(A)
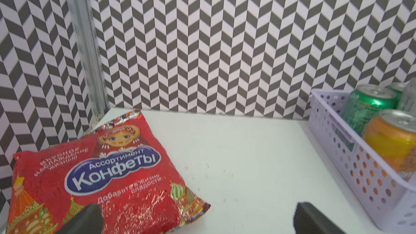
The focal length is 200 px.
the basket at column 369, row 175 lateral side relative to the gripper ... right
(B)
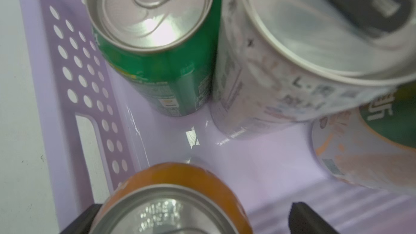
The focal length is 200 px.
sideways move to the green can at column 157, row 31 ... left 13mm
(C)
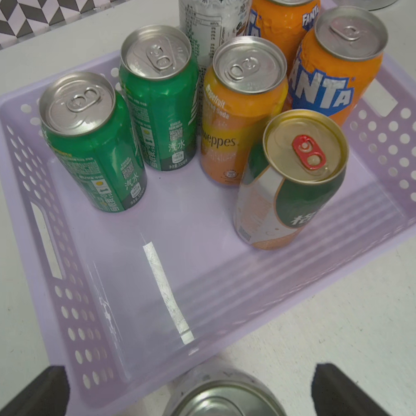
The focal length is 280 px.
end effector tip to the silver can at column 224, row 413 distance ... 31mm
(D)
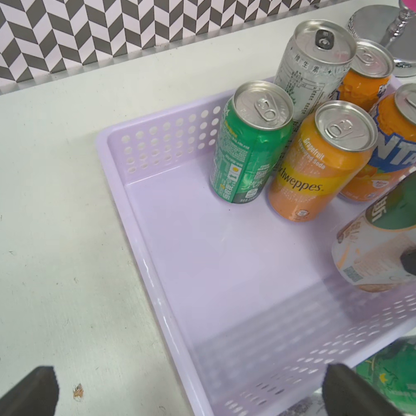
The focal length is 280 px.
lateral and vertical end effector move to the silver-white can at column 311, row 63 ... right 111mm, up 88mm
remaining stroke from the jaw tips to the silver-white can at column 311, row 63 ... 199mm
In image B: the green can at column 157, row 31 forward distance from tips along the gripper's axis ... 21mm
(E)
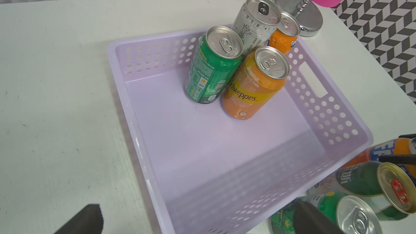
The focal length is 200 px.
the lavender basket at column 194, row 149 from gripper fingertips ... 224mm
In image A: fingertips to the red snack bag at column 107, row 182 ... 214mm
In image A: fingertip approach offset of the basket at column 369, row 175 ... 144mm
